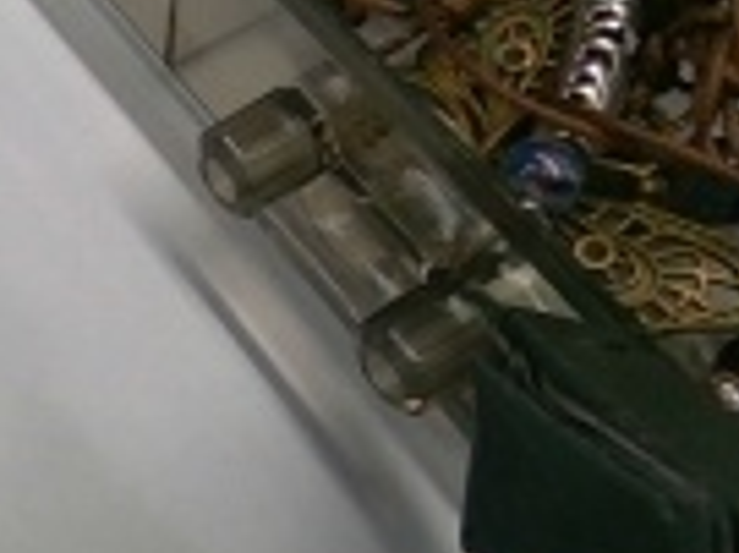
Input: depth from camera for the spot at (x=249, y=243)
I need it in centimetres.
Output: 13.5 cm
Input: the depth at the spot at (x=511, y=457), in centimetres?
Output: 8.9 cm
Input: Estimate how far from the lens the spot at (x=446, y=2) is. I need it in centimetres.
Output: 13.3 cm
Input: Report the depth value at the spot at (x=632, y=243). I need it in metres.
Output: 0.115 m
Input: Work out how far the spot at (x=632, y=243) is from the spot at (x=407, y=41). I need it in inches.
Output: 1.4 in
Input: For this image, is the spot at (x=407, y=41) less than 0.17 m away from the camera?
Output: yes
